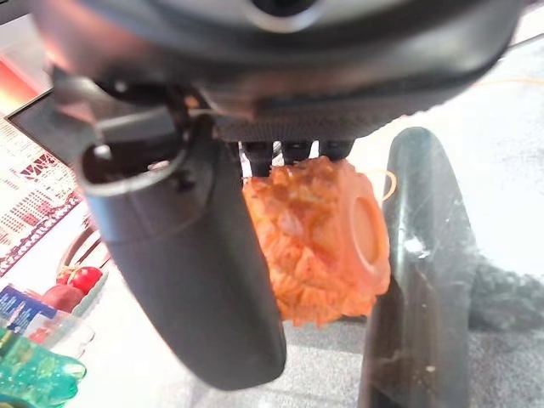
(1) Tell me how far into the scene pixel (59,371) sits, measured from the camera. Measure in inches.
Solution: Around 13.3 inches.
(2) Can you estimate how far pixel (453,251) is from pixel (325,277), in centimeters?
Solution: Around 12.5 centimeters.
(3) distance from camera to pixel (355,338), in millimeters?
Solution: Around 184 millimeters.
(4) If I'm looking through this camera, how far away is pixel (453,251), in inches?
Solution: Around 6.8 inches.
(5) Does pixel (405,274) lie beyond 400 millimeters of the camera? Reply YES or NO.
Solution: NO.
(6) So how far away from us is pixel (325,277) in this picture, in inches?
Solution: Around 4.0 inches.
